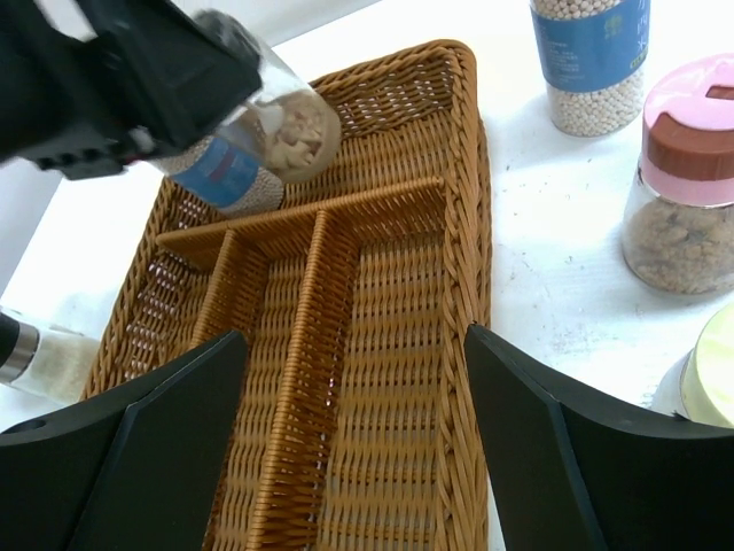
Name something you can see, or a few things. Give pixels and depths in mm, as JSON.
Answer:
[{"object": "pale yellow lid", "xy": [711, 367], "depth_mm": 127}, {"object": "blue label", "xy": [219, 172], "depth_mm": 349}]

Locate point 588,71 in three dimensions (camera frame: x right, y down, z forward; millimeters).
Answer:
(126, -119, 255)

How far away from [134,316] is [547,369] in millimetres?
350

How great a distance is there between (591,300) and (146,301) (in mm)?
333

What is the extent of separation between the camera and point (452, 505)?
185 mm

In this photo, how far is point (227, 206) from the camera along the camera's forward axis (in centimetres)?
37.6

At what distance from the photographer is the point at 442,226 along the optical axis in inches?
12.06

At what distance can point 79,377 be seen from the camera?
0.39m

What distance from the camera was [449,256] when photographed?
0.24 metres

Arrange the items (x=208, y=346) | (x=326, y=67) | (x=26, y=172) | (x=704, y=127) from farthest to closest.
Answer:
(x=26, y=172) → (x=326, y=67) → (x=704, y=127) → (x=208, y=346)

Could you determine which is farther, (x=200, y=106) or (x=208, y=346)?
(x=200, y=106)

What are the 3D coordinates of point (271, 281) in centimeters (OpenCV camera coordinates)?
(-8.0, 0.2, 36.9)

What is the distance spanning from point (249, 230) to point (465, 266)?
179mm

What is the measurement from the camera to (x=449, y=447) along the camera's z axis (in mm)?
195

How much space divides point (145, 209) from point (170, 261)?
18.2 cm

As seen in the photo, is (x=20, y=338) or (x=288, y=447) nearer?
(x=288, y=447)

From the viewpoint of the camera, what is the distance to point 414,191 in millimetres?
272

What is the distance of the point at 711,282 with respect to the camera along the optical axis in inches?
8.53
